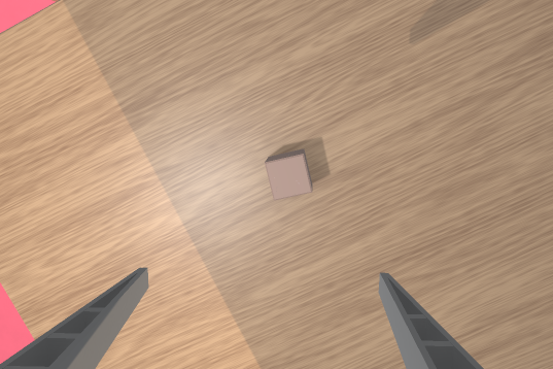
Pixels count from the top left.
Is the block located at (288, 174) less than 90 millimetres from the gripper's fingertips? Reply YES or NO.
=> NO.
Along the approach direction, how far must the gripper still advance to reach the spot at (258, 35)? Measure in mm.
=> 253 millimetres.
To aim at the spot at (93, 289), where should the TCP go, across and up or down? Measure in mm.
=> Left 215 millimetres, down 155 millimetres.
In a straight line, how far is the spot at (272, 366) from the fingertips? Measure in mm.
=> 339 millimetres.
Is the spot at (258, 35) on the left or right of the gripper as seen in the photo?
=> Left.
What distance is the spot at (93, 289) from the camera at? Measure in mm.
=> 399 millimetres.
